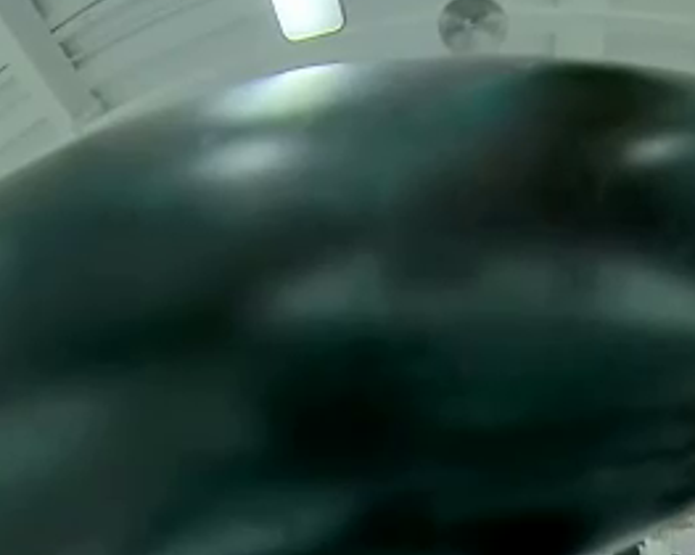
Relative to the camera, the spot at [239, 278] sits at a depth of 0.05 m.
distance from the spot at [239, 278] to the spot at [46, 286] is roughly 0.03 m
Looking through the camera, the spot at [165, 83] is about 1.64 m away.
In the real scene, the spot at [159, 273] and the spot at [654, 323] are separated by 0.07 m, point to point.
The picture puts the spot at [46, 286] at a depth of 0.06 m.
